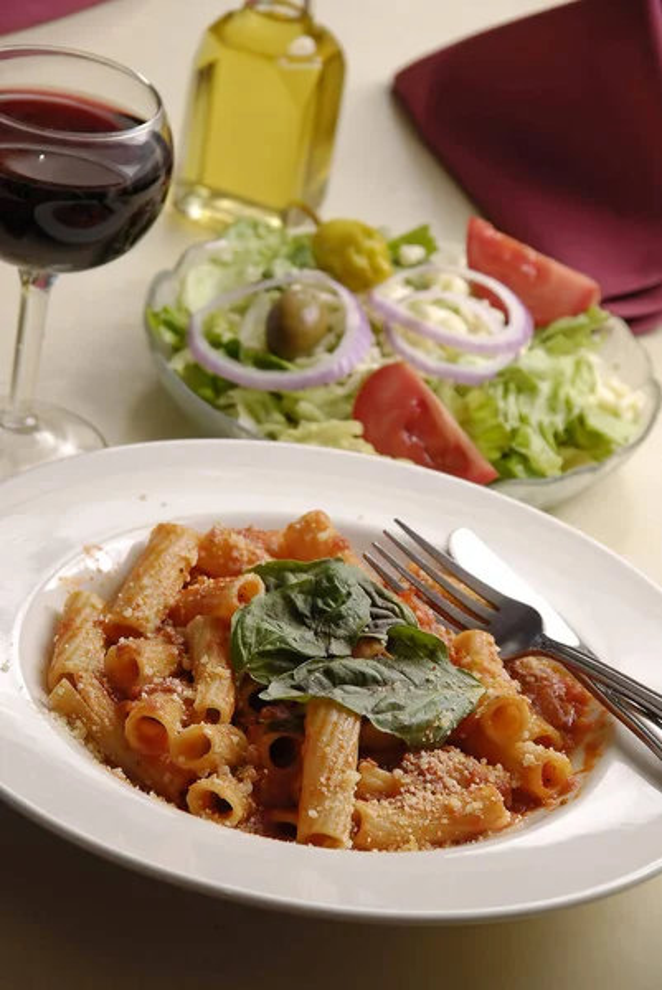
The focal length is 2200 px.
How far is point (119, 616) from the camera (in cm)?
67.7
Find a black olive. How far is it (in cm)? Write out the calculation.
Position in the image: (296, 324)
Edge pixels: (283, 358), (311, 289)
Span in pixels = √((311 − 283)² + (358 − 289)²) = 74 px
Physical span ≈ 2.9 cm
Distance = focal length × physical span ÷ span in pixels = 2200 × 2.9 ÷ 74 = 86.2 cm
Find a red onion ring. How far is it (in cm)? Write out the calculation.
Position in the image: (284, 378)
Edge pixels: (189, 345), (372, 335)
Span in pixels = √((372 − 189)² + (345 − 335)²) = 183 px
Physical span ≈ 7.1 cm
Distance = focal length × physical span ÷ span in pixels = 2200 × 7.1 ÷ 183 = 85.4 cm
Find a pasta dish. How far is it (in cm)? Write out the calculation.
Position in the image: (309, 695)
Edge pixels: (56, 631), (572, 764)
Span in pixels = √((572 − 56)² + (764 − 631)²) = 533 px
Physical span ≈ 15.8 cm
Distance = focal length × physical span ÷ span in pixels = 2200 × 15.8 ÷ 533 = 65.2 cm
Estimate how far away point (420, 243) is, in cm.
94.7
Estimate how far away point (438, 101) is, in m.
1.10
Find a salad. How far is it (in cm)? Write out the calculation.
Position in the image: (403, 347)
Edge pixels: (152, 311), (641, 396)
Span in pixels = √((641 − 152)² + (396 − 311)²) = 496 px
Physical span ≈ 19.6 cm
Distance = focal length × physical span ÷ span in pixels = 2200 × 19.6 ÷ 496 = 86.9 cm
